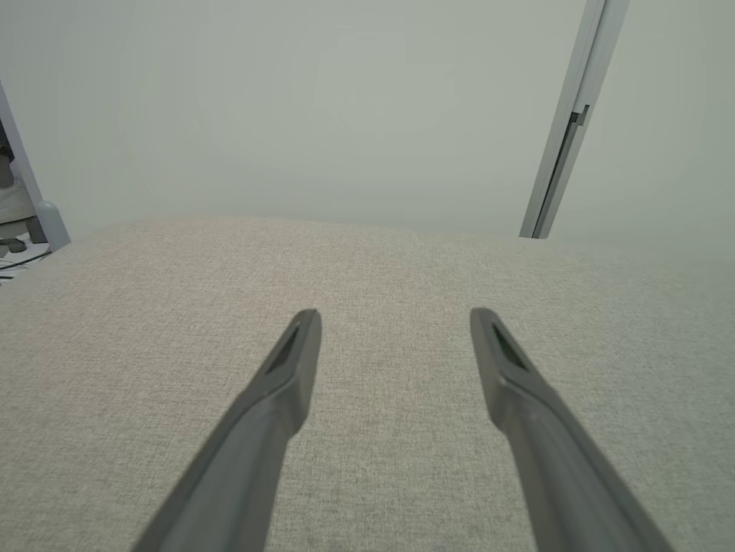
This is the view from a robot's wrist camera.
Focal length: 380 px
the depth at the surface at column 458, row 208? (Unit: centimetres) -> 75.7 centimetres
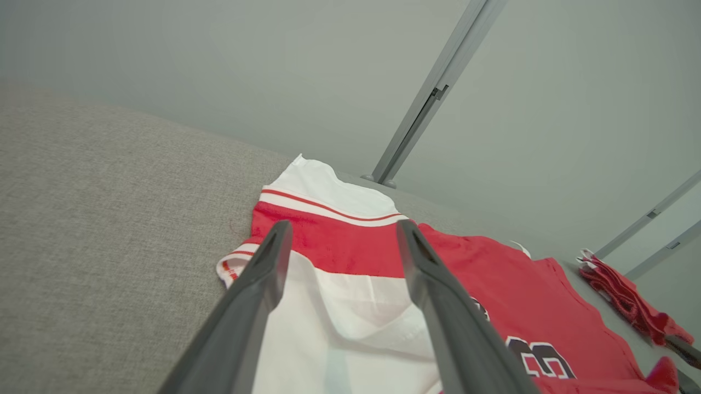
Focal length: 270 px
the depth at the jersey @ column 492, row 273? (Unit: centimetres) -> 29.0 centimetres
